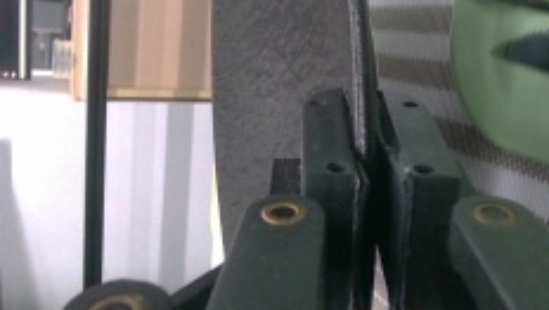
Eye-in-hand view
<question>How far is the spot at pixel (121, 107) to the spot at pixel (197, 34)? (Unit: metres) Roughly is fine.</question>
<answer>~0.3 m</answer>
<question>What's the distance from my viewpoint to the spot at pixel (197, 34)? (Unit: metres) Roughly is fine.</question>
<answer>~1.5 m</answer>
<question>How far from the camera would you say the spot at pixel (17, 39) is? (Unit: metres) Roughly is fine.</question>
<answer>~1.7 m</answer>
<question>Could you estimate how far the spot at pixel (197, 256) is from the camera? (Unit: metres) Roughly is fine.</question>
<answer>~1.6 m</answer>
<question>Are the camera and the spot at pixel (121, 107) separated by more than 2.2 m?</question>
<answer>no</answer>
